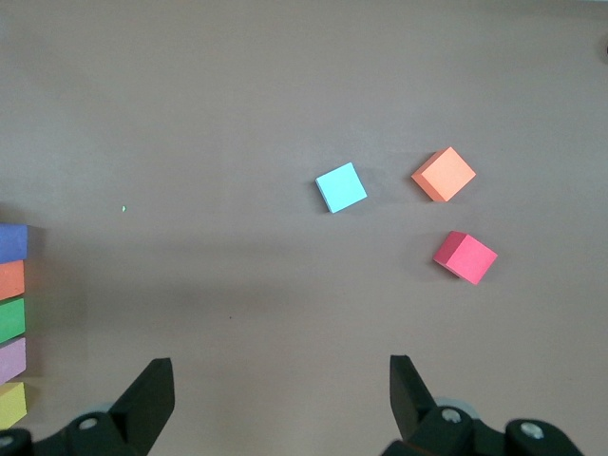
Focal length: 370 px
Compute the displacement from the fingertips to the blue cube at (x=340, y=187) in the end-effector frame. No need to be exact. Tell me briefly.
3in right, 3in up and 16in forward in the hand's frame.

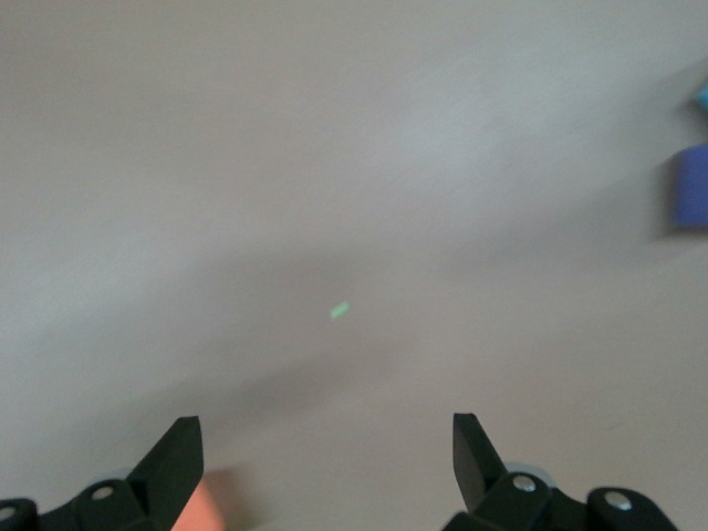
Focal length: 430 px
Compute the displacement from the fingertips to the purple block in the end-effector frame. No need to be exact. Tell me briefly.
11in right, 4in up and 7in forward in the hand's frame.

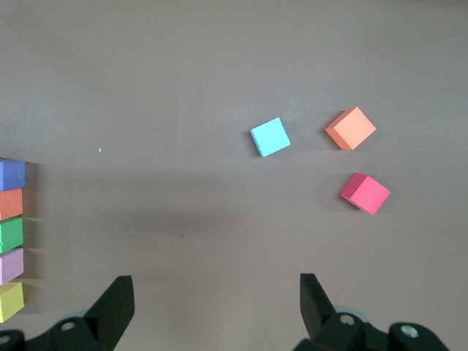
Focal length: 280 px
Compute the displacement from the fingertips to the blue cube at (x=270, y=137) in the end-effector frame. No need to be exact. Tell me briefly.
3in right, 4in up and 16in forward in the hand's frame.

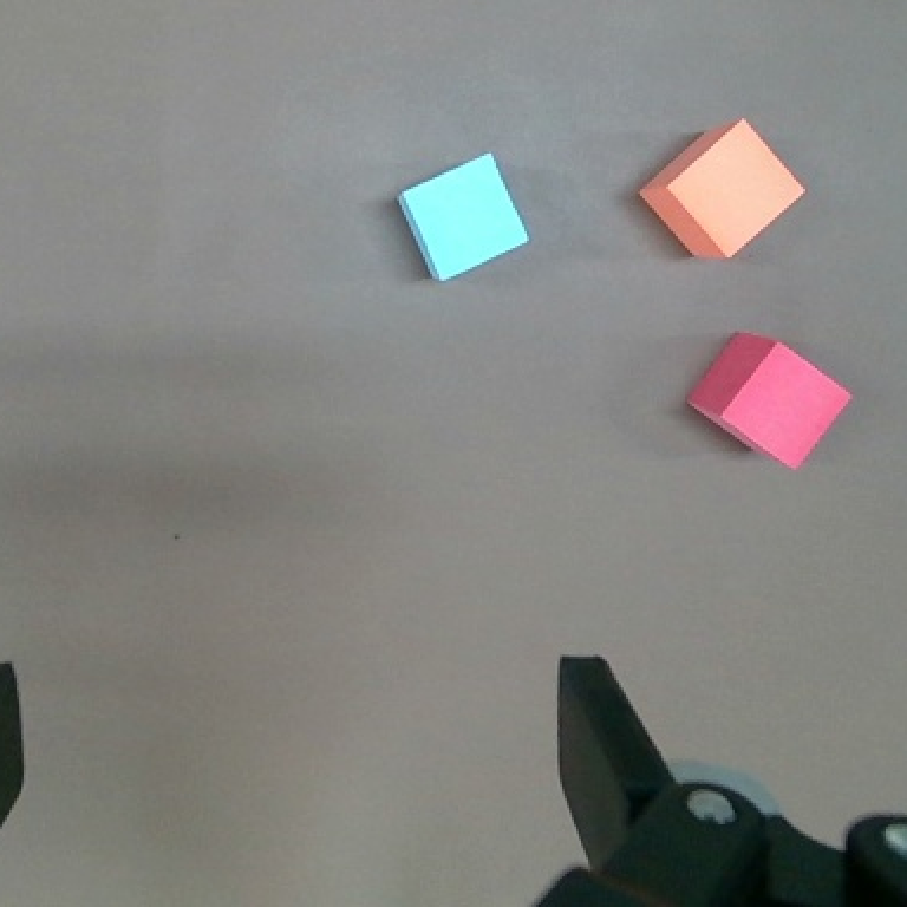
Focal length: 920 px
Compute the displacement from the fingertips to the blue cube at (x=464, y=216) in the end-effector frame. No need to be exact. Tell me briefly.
3in right, 4in up and 16in forward in the hand's frame.

